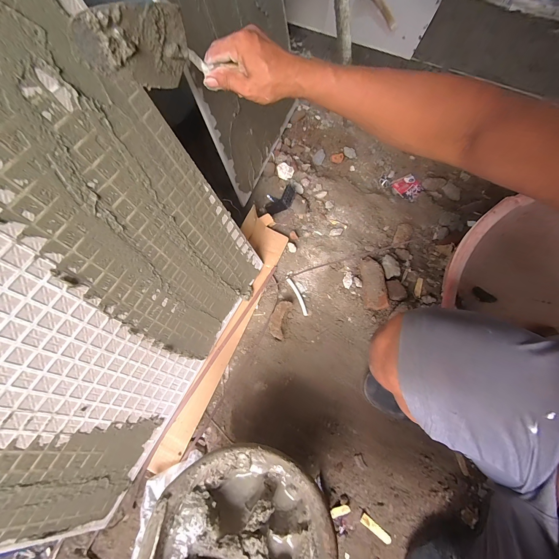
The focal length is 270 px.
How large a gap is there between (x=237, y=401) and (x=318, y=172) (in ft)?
2.333

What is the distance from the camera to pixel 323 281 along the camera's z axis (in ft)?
2.245

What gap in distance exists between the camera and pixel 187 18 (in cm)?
44.5

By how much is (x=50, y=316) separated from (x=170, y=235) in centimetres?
19.6

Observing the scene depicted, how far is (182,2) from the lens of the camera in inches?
17.21

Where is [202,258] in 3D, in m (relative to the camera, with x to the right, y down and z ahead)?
(-0.150, -0.041, 0.516)

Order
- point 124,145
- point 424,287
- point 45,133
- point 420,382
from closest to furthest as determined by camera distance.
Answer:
point 420,382 → point 45,133 → point 124,145 → point 424,287

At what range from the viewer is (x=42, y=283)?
12.73 inches

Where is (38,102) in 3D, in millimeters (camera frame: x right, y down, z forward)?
(-255, -188, 282)

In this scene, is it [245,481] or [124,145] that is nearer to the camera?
[124,145]

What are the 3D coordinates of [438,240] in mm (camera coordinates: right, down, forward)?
(453, -110, 756)

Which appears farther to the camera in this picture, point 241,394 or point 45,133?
point 241,394

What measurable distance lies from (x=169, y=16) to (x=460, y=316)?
1.566 feet

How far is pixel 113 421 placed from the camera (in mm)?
446

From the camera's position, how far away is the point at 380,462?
518mm

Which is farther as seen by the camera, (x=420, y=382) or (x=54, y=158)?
(x=54, y=158)

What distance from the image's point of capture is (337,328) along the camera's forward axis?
2.069 ft

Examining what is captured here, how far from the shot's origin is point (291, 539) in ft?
1.261

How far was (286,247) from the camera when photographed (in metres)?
0.711

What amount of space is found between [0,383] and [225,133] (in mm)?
568

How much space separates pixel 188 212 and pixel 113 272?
15.6cm

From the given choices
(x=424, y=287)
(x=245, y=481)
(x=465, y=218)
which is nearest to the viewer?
(x=245, y=481)

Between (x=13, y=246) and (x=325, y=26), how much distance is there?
166.7 centimetres
